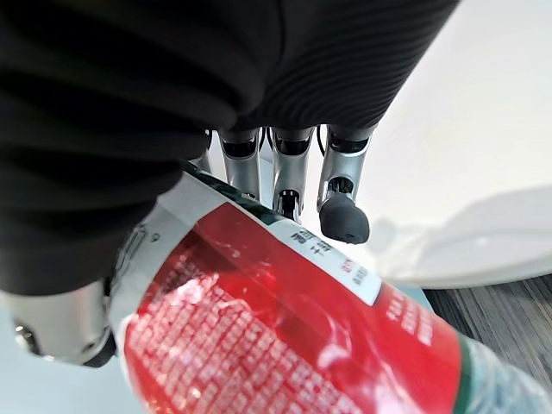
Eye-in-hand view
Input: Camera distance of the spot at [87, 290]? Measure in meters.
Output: I'd estimate 0.068 meters.
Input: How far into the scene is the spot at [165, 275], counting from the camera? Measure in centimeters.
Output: That's 7.5 centimeters.
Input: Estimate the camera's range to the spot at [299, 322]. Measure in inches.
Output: 2.5 inches or so.
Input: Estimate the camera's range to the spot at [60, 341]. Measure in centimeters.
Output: I'd estimate 7.4 centimeters.
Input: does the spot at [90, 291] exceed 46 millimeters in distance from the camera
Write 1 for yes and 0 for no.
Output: 1
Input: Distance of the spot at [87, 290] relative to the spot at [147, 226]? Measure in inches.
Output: 0.9 inches or so.
